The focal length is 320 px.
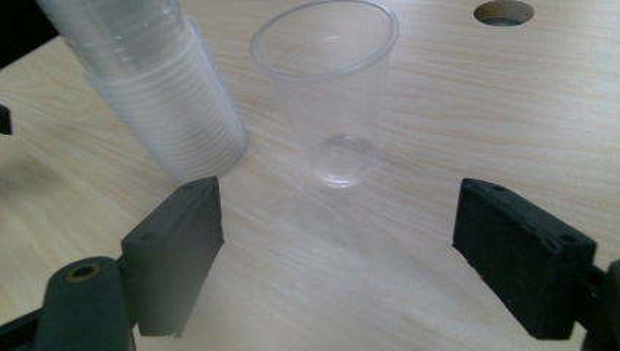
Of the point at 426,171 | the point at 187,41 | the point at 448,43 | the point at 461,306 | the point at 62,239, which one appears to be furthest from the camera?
the point at 448,43

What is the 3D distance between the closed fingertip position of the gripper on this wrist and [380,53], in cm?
7.1

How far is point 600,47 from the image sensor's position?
9.51 inches

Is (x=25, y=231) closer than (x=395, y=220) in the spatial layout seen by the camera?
No

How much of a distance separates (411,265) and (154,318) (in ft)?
0.438

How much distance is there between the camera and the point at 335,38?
0.571 feet

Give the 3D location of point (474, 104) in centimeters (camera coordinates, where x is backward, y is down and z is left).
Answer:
(-22.9, -5.2, -12.0)

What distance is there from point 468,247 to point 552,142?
156 mm

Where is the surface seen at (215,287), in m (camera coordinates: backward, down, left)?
(-0.181, 0.064, 0.053)

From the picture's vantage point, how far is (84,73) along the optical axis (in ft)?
0.558

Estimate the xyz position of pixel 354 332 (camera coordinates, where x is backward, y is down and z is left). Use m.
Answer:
(-0.154, 0.076, -0.022)

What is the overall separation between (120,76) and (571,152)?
0.259 meters

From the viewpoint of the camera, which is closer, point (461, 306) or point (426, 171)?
point (461, 306)

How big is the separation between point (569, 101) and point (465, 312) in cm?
16.8

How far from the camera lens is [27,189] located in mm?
265

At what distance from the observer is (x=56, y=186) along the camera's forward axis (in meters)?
0.260

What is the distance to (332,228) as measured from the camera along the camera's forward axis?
0.623 ft

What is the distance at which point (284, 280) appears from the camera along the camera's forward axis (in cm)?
17.6

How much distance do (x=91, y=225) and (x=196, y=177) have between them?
3.38 inches

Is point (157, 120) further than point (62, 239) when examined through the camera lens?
No

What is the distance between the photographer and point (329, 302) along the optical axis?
165mm

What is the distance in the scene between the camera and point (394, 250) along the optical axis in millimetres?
175

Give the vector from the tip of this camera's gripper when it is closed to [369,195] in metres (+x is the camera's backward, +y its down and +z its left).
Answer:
(-0.087, 0.004, -0.029)

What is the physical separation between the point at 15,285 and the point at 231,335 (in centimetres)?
16.0

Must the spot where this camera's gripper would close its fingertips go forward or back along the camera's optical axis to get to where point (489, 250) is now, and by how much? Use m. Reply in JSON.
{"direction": "back", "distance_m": 0.029}

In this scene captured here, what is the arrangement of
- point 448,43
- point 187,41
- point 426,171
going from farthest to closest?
point 448,43
point 426,171
point 187,41

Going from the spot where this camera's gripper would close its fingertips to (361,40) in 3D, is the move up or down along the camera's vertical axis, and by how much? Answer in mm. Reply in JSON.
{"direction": "up", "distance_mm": 81}
